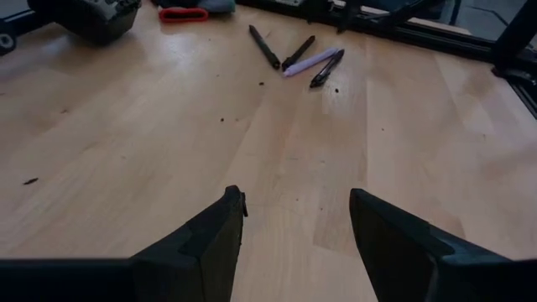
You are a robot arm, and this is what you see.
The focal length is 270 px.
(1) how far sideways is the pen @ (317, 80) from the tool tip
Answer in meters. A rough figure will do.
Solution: 0.05 meters right.
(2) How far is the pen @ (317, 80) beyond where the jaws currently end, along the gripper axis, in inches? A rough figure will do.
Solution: 11 inches.
